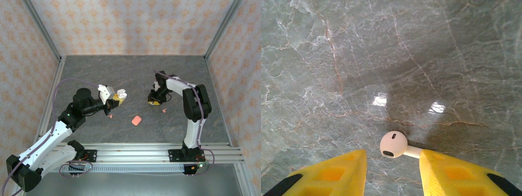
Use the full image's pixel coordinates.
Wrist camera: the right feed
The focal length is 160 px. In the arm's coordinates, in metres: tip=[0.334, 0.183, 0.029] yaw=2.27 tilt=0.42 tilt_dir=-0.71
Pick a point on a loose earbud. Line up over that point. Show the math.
Loose earbud: at (393, 144)
Going straight down, the gripper lands at: (393, 156)
Gap right in the image ≈ -0.001 m
Gap up in the image ≈ 0.008 m
Image right, in the arm's axes = (cos(yaw), sin(yaw)) = (cos(2.27), sin(2.27)) = (-0.644, 0.765)
Image up, in the arm's axes = (-sin(yaw), cos(yaw)) = (-0.765, -0.644)
Move = gap right × image right + gap up × image up = -0.001 × (-0.644, 0.765) + 0.008 × (-0.765, -0.644) = (-0.005, -0.006) m
New position = tip + move = (0.334, 0.183) + (-0.005, -0.006) = (0.329, 0.177) m
Distance to move = √((-0.005)² + (-0.006)²) = 0.008 m
Lined up already (within 0.02 m)? 0.008 < 0.02, so yes
